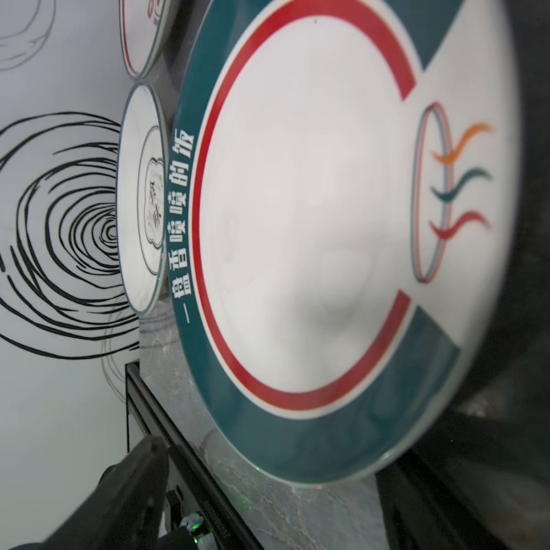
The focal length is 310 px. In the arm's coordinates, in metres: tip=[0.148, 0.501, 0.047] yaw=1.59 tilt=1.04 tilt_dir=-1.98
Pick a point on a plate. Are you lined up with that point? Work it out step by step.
Plate: pixel (142, 138)
Going straight down, the gripper lands at: (322, 429)
Gap right in the picture ~ -0.283 m
Gap up in the picture ~ 0.162 m
Picture right, in the arm's axes = (cos(yaw), sin(yaw)) = (cos(1.59), sin(1.59)) = (-0.019, 1.000)
Picture up, in the arm's axes = (-sin(yaw), cos(yaw)) = (-1.000, -0.019)
Move = gap right * picture right + gap up * picture up = -0.283 * (-0.019, 1.000) + 0.162 * (-1.000, -0.019) = (-0.157, -0.286) m
Target = tip + move = (0.148, 0.501) + (-0.157, -0.286) = (-0.009, 0.215) m
Length of the move = sqrt((-0.157)**2 + (-0.286)**2) = 0.326 m
Lined up (within 0.02 m)? 0.326 >= 0.02, so no
